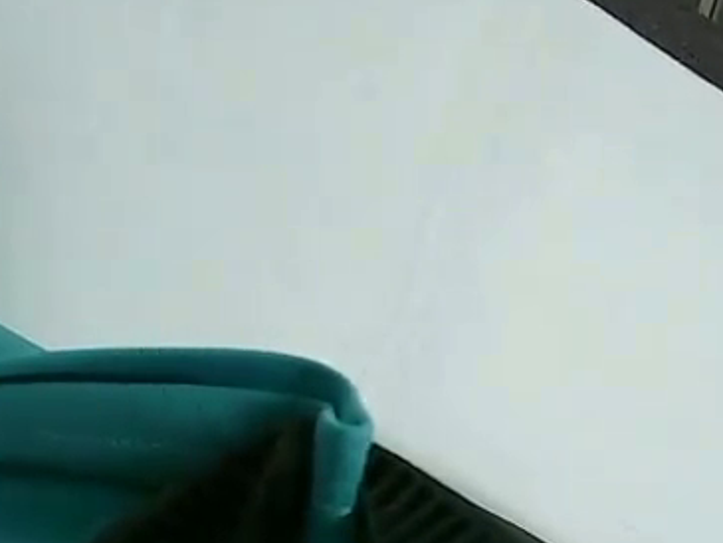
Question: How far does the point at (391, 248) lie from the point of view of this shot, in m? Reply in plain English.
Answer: The depth at the point at (391, 248) is 0.285 m.

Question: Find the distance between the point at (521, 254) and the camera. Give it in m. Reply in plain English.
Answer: The image puts the point at (521, 254) at a depth of 0.301 m.

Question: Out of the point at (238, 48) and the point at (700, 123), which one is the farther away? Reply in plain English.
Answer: Looking at the point at (238, 48) and the point at (700, 123), the one further back is the point at (700, 123).

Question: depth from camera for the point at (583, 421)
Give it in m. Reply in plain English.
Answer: From the viewpoint of this photo, the point at (583, 421) is 0.297 m away.

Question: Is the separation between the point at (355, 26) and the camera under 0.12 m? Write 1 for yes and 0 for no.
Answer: 0

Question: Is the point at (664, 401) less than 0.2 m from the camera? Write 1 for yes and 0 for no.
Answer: 0

